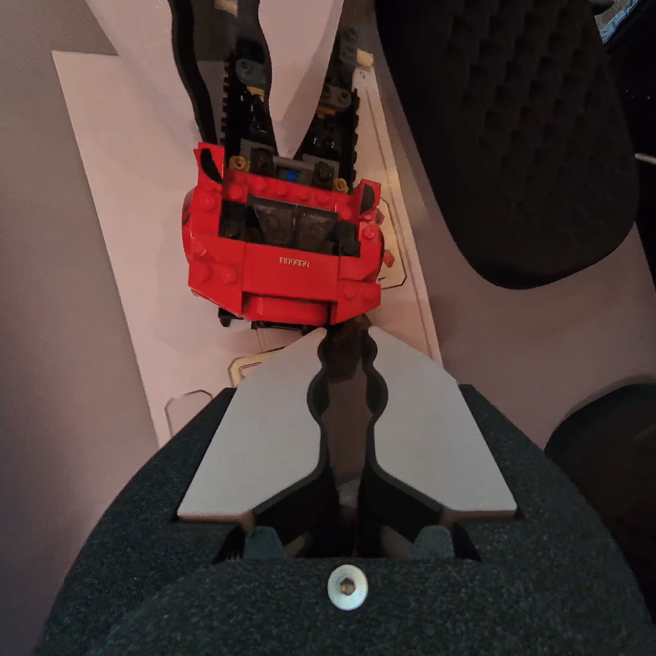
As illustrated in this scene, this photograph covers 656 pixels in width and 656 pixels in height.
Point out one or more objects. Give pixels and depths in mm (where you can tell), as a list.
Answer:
- white instruction sheet [129, 212]: 139 mm
- grey table [12, 256]: 128 mm
- lego car [283, 252]: 117 mm
- black mesh chair seat [503, 117]

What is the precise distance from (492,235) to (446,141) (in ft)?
0.160

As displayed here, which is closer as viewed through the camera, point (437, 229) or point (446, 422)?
point (446, 422)

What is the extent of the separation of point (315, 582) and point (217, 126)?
0.166 m

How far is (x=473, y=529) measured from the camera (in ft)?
0.185

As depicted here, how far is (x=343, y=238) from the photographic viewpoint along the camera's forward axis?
0.423ft

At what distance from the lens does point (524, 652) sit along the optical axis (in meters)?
0.038

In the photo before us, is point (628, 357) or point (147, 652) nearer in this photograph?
point (147, 652)

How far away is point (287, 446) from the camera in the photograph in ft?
0.250

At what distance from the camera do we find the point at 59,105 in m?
0.138

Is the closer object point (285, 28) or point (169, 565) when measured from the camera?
point (169, 565)

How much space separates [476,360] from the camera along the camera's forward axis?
0.558ft

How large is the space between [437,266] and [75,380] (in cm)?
16.2

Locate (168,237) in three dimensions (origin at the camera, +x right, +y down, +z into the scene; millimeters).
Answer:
(-62, -35, 141)

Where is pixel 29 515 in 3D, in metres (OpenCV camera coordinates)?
(-0.102, 0.065, 0.118)

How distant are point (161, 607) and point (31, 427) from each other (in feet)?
0.359

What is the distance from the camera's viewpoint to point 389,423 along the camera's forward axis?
80 mm

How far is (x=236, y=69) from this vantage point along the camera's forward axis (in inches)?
5.66
